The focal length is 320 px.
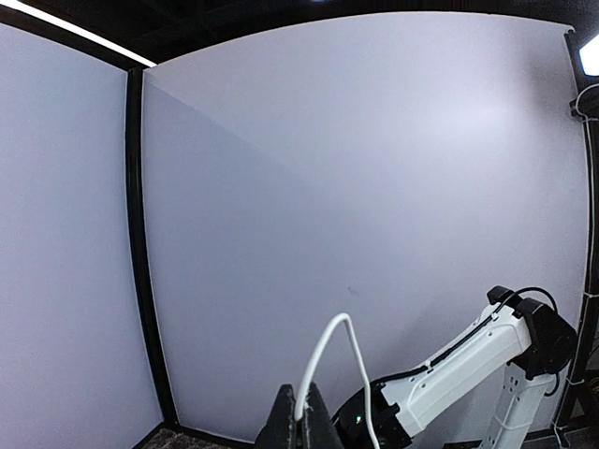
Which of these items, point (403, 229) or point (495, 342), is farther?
point (403, 229)

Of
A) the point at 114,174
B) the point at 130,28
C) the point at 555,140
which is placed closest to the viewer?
the point at 555,140

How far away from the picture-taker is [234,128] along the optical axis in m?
0.638

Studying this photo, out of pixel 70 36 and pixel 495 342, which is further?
pixel 70 36

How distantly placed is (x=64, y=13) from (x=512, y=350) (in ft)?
9.848

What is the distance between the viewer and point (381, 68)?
21.28 inches

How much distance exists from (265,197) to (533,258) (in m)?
0.543

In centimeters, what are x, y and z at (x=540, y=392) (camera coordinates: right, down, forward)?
(32.4, 21.7, 29.1)

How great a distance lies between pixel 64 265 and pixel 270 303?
0.434 meters

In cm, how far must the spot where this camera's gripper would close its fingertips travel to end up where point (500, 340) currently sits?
30.6

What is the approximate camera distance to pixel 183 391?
29.59 inches

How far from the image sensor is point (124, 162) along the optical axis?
695 mm

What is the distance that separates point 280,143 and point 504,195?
17.37 inches

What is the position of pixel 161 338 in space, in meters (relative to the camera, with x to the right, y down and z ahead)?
(-0.337, 0.291, 0.753)

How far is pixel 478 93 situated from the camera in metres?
0.491

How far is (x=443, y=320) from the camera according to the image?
0.553 m

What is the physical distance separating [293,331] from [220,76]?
567 mm

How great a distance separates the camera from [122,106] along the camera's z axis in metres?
0.674

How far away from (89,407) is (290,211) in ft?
2.009

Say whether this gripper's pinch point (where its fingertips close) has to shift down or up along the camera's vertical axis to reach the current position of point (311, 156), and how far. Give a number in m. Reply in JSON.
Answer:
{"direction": "up", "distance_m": 0.185}

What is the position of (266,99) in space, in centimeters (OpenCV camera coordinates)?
(-5.1, -25.4, 61.2)

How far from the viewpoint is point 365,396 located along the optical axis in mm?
319

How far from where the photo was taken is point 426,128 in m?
0.530

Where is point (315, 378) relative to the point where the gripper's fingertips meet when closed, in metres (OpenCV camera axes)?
(0.050, 0.273, 0.545)

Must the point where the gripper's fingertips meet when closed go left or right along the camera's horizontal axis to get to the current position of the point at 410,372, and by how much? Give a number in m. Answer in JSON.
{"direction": "right", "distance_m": 0.134}

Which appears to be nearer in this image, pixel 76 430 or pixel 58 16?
pixel 76 430

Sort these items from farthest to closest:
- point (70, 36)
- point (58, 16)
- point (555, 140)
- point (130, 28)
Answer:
1. point (130, 28)
2. point (70, 36)
3. point (58, 16)
4. point (555, 140)
